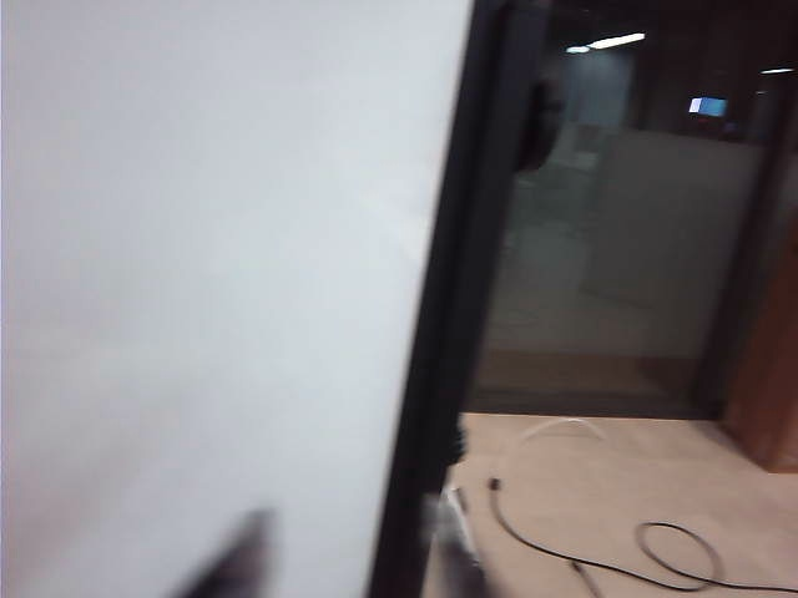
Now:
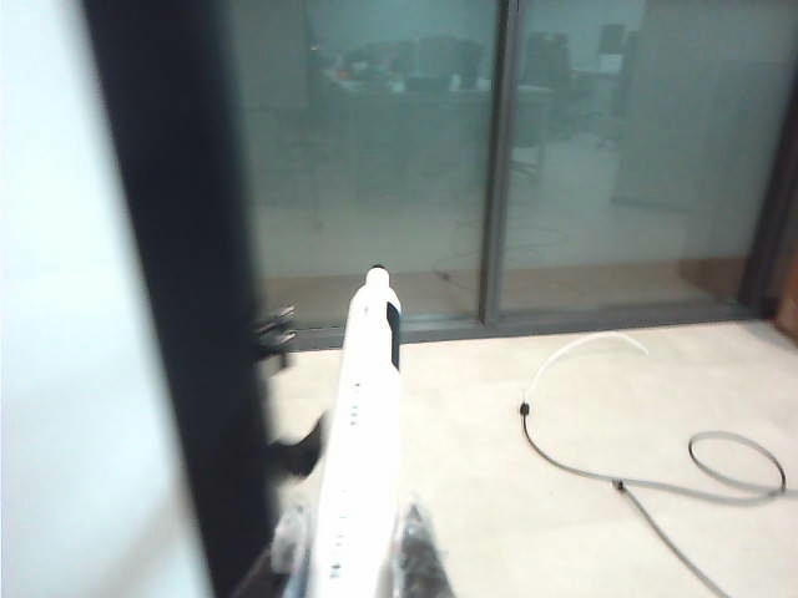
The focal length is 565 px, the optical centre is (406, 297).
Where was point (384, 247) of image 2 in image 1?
hidden
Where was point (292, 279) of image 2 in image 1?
hidden
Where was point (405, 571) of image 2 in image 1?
moved
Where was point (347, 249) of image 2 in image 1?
hidden
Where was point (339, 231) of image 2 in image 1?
hidden
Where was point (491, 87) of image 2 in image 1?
hidden
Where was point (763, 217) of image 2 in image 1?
[715, 328]
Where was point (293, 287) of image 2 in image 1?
hidden
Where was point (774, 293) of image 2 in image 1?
[722, 395]
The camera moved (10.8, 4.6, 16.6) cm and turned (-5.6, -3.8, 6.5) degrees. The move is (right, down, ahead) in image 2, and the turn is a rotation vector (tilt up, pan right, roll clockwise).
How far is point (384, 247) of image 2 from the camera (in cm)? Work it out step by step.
In image 1: hidden, so can't triangulate
Depth ≈ 175.9 cm
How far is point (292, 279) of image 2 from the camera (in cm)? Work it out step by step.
In image 1: hidden, so can't triangulate
Depth ≈ 171.7 cm
